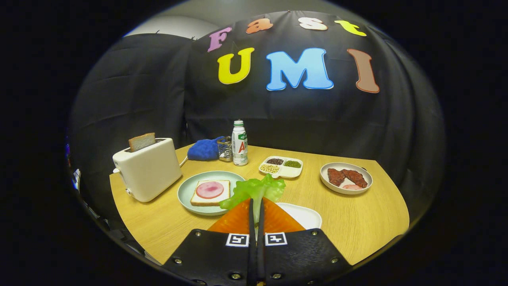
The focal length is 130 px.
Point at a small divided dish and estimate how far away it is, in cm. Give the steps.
Pixel: (281, 167)
Edges: (260, 165), (301, 170)
Apparent size = √((301 - 260)² + (170 - 165)²) = 41 px
True size ≈ 16.7 cm
Depth = focal length · true size / apparent size = 130 · 16.7 / 41 = 53.0 cm
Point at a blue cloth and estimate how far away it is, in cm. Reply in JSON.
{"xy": [204, 149], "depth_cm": 58.6}
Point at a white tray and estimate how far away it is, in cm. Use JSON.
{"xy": [305, 214], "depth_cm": 25.5}
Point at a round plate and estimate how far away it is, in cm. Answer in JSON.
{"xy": [346, 178], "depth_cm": 37.1}
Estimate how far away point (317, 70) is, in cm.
48.5
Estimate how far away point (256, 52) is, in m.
0.60
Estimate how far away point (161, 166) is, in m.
0.32
